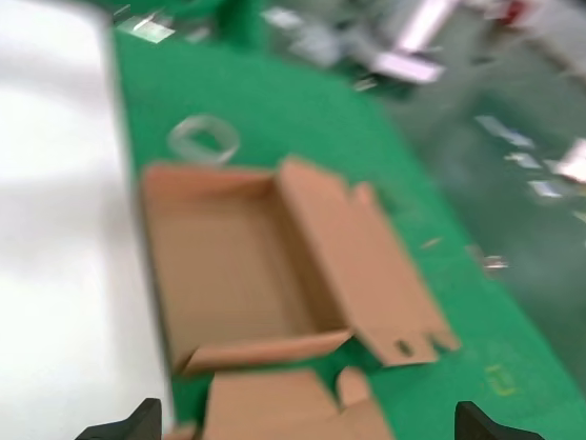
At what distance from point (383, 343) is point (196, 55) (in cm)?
63.1

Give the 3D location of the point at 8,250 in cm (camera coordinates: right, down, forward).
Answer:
(-27.0, 2.8, 38.2)

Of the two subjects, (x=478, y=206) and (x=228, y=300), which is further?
(x=478, y=206)

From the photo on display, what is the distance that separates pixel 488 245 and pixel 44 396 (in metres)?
2.42

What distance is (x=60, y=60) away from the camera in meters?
0.60

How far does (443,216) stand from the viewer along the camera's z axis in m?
0.79

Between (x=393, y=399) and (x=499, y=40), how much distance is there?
673.3cm

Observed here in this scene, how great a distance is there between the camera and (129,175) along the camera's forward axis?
1.687ft

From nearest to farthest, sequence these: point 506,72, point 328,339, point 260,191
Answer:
point 328,339, point 260,191, point 506,72

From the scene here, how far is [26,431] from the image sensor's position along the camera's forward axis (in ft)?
0.97

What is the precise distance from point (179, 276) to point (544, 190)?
138.27 inches

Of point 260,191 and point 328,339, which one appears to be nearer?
point 328,339

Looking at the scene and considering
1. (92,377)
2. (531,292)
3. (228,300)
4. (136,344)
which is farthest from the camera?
(531,292)

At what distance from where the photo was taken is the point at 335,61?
3109 mm

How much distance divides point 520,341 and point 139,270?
22.28 inches

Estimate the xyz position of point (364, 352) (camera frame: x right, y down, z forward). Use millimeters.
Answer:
(85, 158, 490)

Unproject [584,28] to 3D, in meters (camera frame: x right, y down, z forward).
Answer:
(3.828, -2.508, 5.534)

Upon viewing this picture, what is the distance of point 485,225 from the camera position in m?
2.50

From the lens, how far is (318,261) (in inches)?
19.39

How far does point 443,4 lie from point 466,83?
5.020 feet

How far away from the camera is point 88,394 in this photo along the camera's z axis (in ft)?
1.08

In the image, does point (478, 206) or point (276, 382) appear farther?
point (478, 206)

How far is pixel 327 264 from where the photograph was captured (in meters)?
0.49
